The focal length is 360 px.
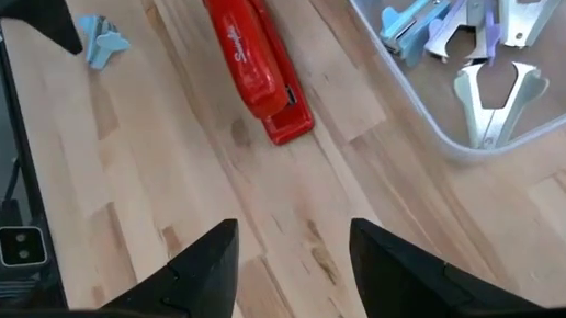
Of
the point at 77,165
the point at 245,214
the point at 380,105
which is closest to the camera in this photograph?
the point at 380,105

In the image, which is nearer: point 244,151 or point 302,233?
point 302,233

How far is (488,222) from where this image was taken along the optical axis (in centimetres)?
23.5

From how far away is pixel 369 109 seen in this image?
0.910 feet

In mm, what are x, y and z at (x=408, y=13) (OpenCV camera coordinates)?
(88, -102, 255)

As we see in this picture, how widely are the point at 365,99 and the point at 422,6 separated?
74mm

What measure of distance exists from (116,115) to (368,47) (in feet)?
0.863

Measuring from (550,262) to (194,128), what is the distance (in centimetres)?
28.6

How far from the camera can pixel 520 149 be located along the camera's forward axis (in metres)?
0.237

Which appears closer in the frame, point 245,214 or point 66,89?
point 245,214

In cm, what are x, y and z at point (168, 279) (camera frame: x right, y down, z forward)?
(-2.2, 2.3, 6.6)

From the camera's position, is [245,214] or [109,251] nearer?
[245,214]

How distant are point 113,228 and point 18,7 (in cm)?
21.1

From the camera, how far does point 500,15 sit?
0.237 m

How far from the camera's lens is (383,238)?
90 mm

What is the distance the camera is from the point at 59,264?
1.187 feet

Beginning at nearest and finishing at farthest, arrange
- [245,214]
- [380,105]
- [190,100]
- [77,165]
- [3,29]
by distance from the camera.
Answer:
[380,105], [245,214], [190,100], [77,165], [3,29]

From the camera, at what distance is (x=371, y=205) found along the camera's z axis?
0.262m

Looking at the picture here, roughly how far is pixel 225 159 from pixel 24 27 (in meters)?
0.379

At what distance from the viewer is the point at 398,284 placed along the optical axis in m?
0.075

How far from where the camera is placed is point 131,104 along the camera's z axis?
1.204ft

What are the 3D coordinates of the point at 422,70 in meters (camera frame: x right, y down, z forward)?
(0.103, -0.065, 0.268)

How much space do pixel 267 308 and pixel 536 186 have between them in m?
0.205
